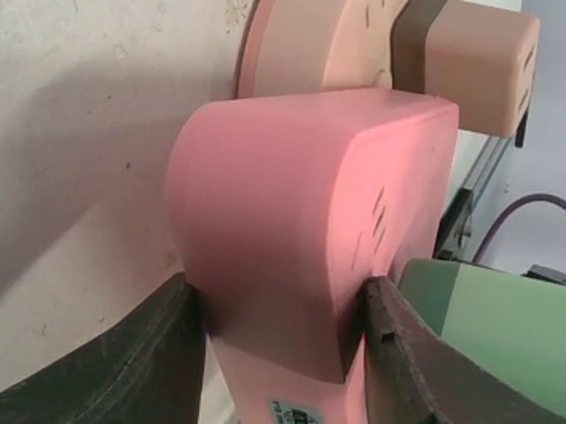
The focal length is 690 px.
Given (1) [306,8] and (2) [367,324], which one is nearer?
(2) [367,324]

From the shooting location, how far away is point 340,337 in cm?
13.1

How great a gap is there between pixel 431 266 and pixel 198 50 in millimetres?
86

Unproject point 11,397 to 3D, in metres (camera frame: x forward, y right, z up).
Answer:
(0.084, -0.033, -0.022)

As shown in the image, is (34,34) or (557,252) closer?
(34,34)

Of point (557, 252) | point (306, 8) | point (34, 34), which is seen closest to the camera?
point (34, 34)

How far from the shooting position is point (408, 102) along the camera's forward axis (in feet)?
0.599

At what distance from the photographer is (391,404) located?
9.4 centimetres

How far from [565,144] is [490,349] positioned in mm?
637

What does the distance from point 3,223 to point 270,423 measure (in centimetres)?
7.5

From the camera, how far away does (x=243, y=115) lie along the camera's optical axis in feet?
0.402

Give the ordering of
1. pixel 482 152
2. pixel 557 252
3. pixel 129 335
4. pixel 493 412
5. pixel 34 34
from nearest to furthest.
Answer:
pixel 493 412, pixel 129 335, pixel 34 34, pixel 482 152, pixel 557 252

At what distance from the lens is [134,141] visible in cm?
17.6

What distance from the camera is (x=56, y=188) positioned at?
0.510 feet

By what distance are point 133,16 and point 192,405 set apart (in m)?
0.090

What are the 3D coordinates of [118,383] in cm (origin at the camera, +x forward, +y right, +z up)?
(8.8, -2.1, -2.2)

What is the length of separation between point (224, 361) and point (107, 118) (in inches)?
2.48

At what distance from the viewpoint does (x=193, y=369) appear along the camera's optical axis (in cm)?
13.3

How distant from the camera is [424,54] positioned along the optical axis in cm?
23.2

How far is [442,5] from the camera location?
23.5 centimetres

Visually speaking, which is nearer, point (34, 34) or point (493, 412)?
point (493, 412)

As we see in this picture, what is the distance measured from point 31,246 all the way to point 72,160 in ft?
0.069

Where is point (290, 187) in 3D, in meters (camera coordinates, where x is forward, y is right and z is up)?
(0.112, 0.001, 0.004)
